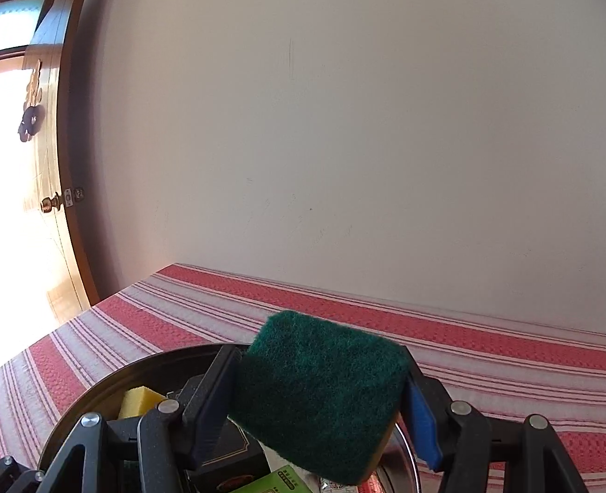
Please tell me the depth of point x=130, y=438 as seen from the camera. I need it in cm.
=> The camera is separated from point x=130, y=438 by 5.7 cm.
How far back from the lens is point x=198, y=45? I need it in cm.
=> The camera is separated from point x=198, y=45 by 45.9 cm.
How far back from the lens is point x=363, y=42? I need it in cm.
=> The distance from the camera to point x=363, y=42 is 34.2 cm.
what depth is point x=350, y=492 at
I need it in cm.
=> The camera sees point x=350, y=492 at a depth of 12.1 cm.
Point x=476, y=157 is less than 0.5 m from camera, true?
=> Yep.
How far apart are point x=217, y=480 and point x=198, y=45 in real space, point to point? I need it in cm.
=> Straight-line distance, point x=217, y=480 to point x=198, y=45: 67.6 cm.
